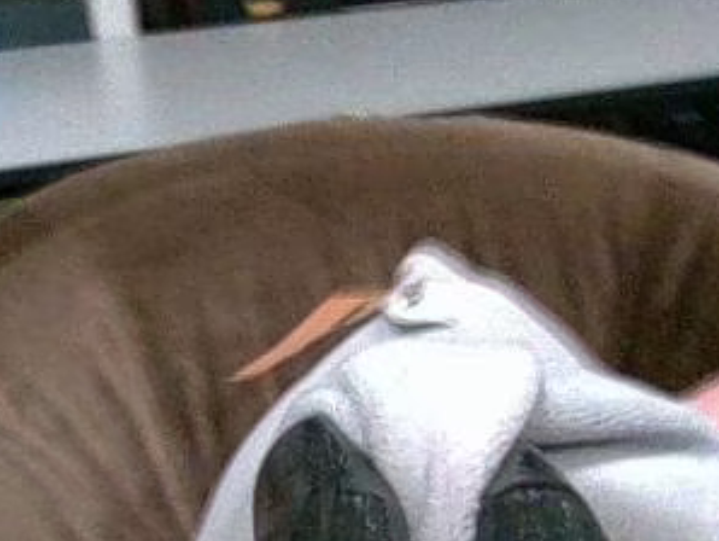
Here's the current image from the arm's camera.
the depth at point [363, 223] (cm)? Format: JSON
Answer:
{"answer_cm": 77.6}
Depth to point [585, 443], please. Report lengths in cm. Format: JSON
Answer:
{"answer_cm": 11.2}
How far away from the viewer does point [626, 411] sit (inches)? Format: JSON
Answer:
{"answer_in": 4.5}
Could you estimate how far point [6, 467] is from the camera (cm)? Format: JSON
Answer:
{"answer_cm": 59.7}
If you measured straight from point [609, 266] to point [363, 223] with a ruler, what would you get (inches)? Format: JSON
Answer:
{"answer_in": 7.7}
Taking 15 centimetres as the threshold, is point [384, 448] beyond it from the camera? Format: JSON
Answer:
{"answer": false}
